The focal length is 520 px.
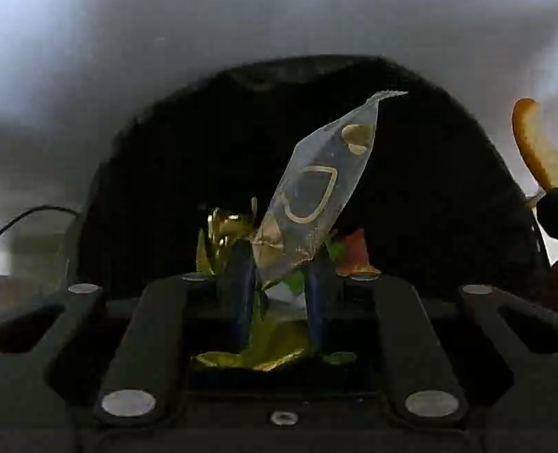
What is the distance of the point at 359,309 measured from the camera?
101 millimetres

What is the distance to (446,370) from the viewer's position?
71 millimetres

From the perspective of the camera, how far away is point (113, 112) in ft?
1.21

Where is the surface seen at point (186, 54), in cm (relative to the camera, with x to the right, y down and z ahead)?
(-5.8, -10.6, 30.6)

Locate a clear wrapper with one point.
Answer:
[322, 191]

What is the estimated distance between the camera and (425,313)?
0.09m

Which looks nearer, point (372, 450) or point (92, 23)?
point (372, 450)

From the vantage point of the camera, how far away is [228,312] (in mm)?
99

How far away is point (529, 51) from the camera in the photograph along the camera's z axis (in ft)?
1.13

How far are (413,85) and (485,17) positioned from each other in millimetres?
67

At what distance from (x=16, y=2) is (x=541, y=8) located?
0.33m

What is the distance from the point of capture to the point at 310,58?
315mm

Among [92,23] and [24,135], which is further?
[24,135]

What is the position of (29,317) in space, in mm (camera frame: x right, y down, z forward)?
(-44, 18, 85)

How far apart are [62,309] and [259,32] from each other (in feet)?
0.80

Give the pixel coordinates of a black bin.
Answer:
[426,178]

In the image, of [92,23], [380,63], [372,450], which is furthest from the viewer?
[380,63]

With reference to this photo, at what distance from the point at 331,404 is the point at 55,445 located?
1.42 inches

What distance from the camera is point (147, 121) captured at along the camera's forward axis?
0.924 feet
